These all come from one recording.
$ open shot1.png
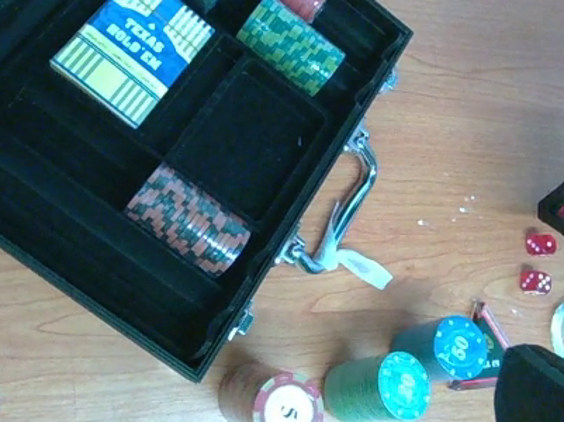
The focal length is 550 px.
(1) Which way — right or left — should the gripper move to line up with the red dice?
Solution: right
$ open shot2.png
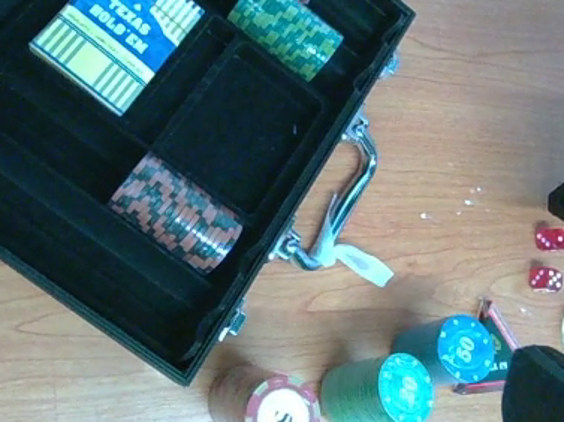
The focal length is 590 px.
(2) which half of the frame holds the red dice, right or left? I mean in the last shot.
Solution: right
